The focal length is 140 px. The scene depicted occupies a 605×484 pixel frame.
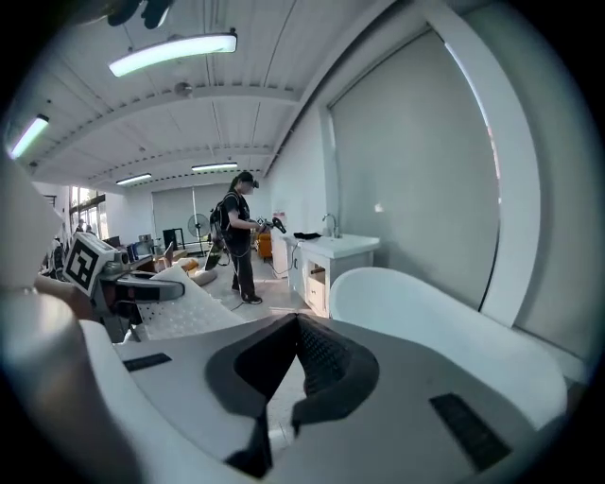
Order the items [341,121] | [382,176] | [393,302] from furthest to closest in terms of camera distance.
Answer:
[341,121]
[382,176]
[393,302]

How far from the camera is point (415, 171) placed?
83.9 centimetres

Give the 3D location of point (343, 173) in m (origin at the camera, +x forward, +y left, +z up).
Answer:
(1.586, -0.513, 0.843)

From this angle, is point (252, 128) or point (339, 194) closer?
point (339, 194)

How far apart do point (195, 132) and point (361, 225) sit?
345.8cm

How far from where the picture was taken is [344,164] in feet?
5.074

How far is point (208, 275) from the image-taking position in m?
2.333

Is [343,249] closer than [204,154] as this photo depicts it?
Yes

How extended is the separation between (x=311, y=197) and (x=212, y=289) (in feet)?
7.074

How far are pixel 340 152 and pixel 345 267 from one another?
1421 mm

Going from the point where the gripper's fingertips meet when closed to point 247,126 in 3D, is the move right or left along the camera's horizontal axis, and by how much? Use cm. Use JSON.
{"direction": "left", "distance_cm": 105.2}

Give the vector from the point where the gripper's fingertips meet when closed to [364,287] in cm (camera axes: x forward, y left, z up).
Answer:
(69.5, -38.9, -21.6)

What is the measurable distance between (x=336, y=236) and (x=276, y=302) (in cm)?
109.7

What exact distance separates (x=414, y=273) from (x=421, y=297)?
1.070 ft

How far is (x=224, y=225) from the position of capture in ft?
5.060

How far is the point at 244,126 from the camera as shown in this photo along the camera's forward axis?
223.7cm

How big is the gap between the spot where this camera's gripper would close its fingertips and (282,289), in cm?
208.9

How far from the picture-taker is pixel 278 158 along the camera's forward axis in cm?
320.4

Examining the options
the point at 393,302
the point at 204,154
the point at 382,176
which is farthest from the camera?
the point at 204,154

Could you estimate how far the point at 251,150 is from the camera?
3.108m

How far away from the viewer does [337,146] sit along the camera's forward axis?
1585 mm

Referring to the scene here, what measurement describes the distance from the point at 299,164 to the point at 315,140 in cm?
57.2

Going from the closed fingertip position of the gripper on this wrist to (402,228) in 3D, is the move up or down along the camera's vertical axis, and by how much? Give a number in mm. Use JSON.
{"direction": "up", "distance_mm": 176}

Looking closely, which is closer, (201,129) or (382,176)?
(382,176)

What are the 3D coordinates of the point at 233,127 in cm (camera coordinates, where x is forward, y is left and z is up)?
(218.9, 133.2, 228.0)

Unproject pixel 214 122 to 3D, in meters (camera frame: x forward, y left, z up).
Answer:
(1.917, 1.598, 2.227)

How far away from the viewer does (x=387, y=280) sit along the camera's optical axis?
2.730 ft
